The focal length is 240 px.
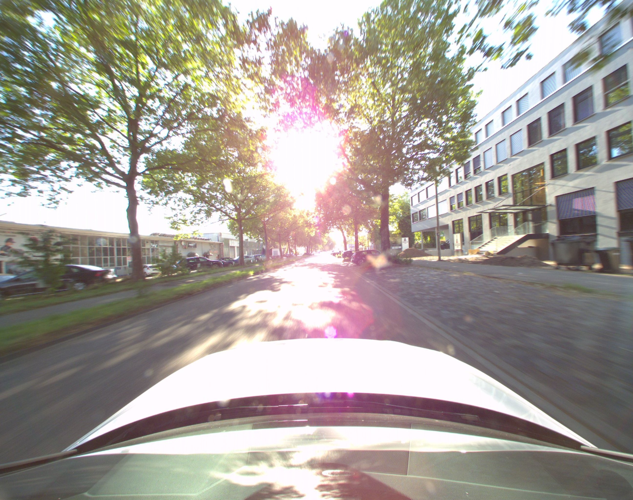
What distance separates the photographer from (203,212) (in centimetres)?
2764

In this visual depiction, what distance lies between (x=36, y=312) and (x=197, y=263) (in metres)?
19.1

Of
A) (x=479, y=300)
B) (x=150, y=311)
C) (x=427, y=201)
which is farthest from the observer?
(x=427, y=201)

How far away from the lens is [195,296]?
30.6 feet

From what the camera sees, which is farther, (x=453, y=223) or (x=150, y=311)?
(x=453, y=223)

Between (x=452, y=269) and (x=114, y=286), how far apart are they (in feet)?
55.1

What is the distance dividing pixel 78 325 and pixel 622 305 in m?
11.5

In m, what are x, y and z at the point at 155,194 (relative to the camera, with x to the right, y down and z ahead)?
(-11.43, -3.67, 16.33)

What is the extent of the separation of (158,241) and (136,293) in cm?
3111

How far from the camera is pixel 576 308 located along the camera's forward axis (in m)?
4.82

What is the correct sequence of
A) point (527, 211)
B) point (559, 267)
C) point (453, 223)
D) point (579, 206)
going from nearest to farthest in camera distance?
point (559, 267)
point (579, 206)
point (527, 211)
point (453, 223)

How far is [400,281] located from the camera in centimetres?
1022

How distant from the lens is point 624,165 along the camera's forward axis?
1392 centimetres

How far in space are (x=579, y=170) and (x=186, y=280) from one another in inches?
1056

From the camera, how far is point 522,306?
5275 mm

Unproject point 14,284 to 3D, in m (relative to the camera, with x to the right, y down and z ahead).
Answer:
(-11.42, 1.31, 8.82)

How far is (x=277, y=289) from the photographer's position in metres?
9.44

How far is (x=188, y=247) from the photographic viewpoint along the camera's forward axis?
4323 cm

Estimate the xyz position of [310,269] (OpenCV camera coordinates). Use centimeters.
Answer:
(-90, 168, 1961)

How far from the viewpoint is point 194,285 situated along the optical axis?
10709mm

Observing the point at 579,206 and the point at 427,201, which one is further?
the point at 427,201

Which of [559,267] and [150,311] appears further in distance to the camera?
[559,267]

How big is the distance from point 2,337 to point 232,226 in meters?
35.2
